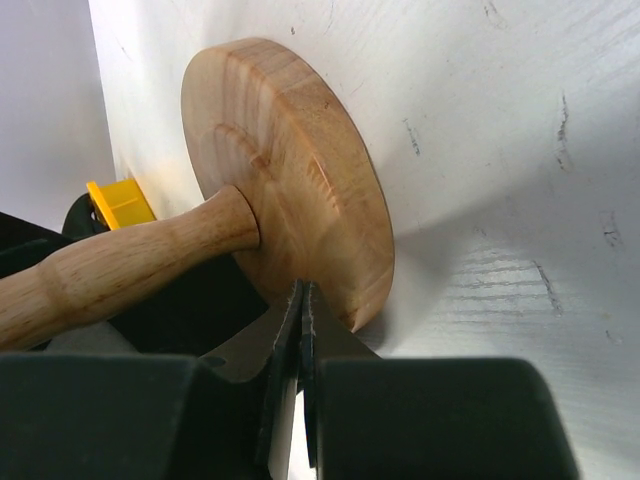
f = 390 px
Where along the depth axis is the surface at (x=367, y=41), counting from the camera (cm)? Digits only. 11.9
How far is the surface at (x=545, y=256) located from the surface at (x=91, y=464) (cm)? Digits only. 10.8
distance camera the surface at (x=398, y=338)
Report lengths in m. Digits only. 0.183
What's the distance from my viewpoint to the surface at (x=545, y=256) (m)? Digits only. 0.103
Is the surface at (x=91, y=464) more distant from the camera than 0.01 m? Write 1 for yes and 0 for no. 1
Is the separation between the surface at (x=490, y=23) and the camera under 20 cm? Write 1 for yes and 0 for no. 1
